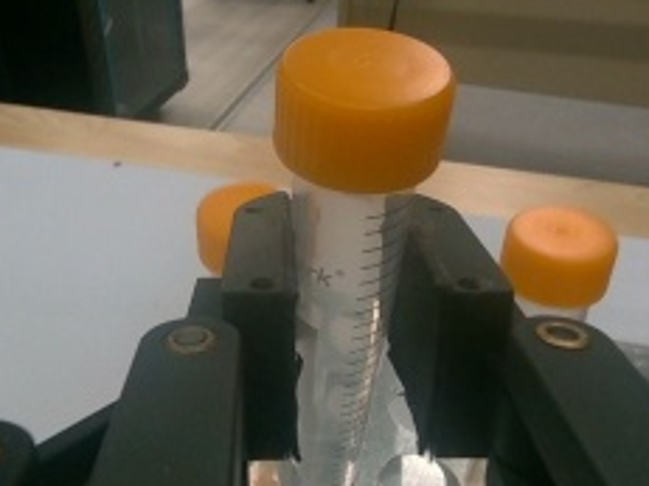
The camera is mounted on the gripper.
1. A rope from the camera is just long enough to reach the orange cap at x=366, y=82. Would it reach the orange-capped tube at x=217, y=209 too?
no
2. Compared with the orange cap at x=366, y=82, does the orange-capped tube need the focus ring turned more toward minimum focus?
no
3. If the orange-capped tube were pushed a little toward the left edge of the frame, would it get farther from the centre?
yes
4. One person says the orange-capped tube is left of the orange cap at x=366, y=82 in the camera view; another says right. Which word did the mistaken person use: left or right?
right
